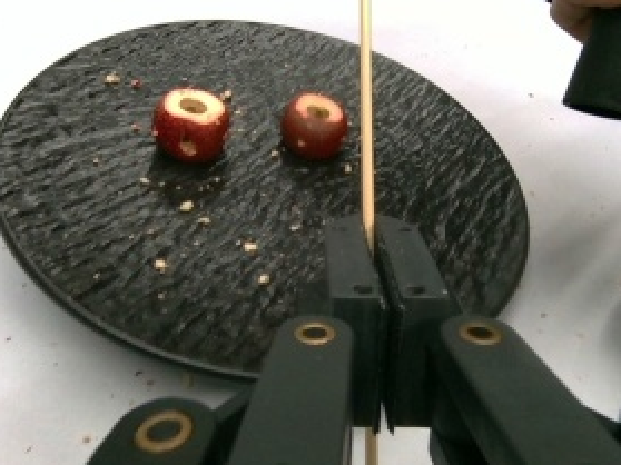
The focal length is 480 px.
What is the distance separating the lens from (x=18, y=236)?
0.143 meters

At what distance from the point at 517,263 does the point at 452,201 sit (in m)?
0.041

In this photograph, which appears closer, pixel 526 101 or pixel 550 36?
pixel 526 101

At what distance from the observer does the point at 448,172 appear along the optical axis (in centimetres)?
22.0

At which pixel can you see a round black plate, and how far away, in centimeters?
(87, 239), 15.4 centimeters

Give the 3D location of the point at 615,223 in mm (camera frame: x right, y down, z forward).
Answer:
(156, -5, 244)

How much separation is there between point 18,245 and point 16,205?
1.8 centimetres

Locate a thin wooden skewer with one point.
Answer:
(363, 85)

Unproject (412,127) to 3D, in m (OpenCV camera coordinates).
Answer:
(0.051, -0.052, 0.241)

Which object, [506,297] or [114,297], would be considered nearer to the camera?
[114,297]

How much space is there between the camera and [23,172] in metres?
0.163

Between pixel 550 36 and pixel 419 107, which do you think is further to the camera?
pixel 550 36

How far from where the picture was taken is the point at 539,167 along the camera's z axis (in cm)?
26.6

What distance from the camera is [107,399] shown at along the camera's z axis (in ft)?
0.458

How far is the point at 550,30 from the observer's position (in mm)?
412

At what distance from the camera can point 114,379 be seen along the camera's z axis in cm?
14.4

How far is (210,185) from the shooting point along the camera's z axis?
0.192 meters

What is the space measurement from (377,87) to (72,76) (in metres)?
0.146

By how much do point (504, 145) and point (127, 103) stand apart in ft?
0.657
